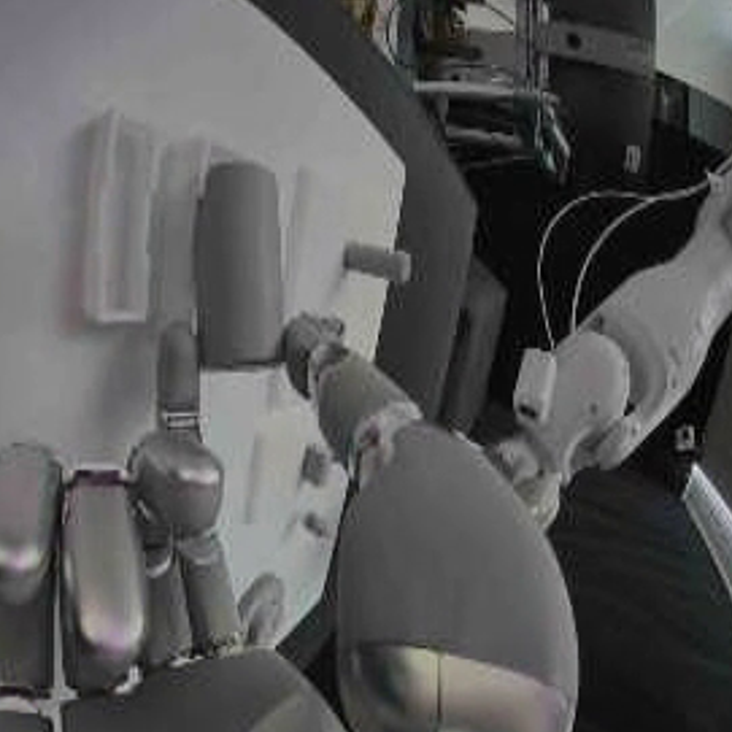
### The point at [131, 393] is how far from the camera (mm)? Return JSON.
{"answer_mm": 120}

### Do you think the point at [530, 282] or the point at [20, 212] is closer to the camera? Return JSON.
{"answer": "point at [20, 212]"}

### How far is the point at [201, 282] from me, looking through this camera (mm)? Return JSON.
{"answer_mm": 123}

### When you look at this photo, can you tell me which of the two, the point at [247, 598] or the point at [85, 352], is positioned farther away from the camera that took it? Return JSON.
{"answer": "point at [247, 598]"}

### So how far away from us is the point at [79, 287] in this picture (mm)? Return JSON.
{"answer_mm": 94}

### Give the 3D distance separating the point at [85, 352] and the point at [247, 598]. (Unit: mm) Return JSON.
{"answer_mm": 193}

